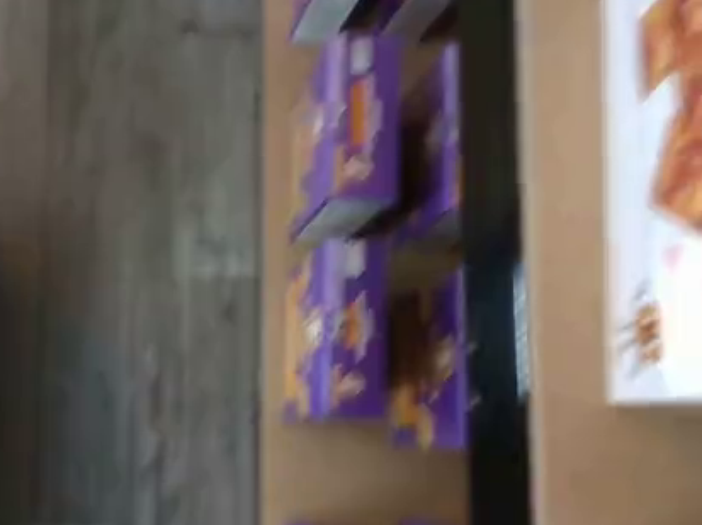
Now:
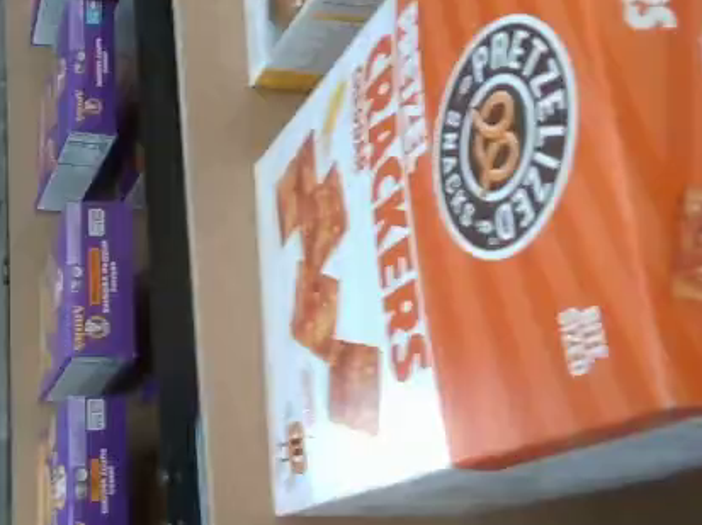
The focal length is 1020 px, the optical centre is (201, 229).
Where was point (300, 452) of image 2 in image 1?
[654, 338]
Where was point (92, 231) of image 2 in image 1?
[355, 67]
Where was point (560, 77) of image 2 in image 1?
out of view
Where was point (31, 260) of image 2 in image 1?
[285, 95]
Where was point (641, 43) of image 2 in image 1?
out of view
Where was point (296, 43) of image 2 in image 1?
out of view
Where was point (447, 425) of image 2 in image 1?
out of view
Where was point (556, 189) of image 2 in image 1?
out of view
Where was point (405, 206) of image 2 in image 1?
out of view
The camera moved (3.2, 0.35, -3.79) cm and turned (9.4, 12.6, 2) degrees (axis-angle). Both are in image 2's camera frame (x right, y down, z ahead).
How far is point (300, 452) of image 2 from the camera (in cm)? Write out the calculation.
Same point in image 1: (654, 338)
Lens distortion: small
Corrected for the turn = (654, 338) rotated by (-9.4, -12.6, -2) degrees = (420, 487)
Parallax in x = 420 - 300 = 120 px
Pixels from centre = 420 - 201 = 219 px
Depth = (focal length * move right - pixels from centre * move ahead) / parallax = (1020 * 3.2 - 219 * (-3.79)) / 120 = (3264 - (-830.01)) / 120 = 4094.01 / 120 = 34.1 cm
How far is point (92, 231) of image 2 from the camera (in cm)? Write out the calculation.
Same point in image 1: (355, 67)
Lens distortion: small
Corrected for the turn = (355, 67) rotated by (-9.4, -12.6, -2) degrees = (126, 236)
Parallax in x = 126 - 92 = 34 px
Pixels from centre = 126 - 201 = -75 px
Depth = (focal length * move right - pixels from centre * move ahead) / parallax = (1020 * 3.2 - (-75) * (-3.79)) / 34 = (3264 - 284.25) / 34 = 2979.75 / 34 = 87.6 cm
